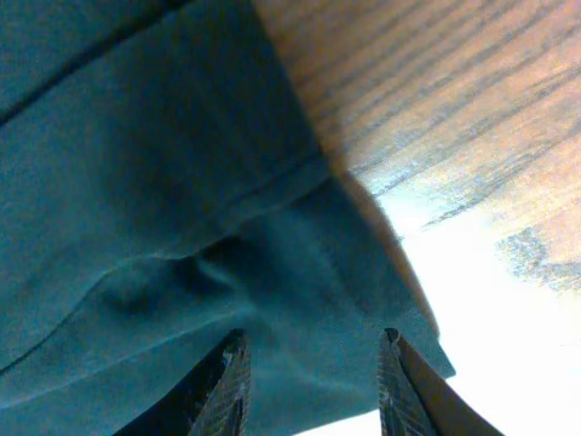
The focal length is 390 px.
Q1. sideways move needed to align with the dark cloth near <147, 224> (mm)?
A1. It comes to 51 mm to the left.

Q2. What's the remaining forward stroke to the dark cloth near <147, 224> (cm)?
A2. About 3.5 cm along the axis.

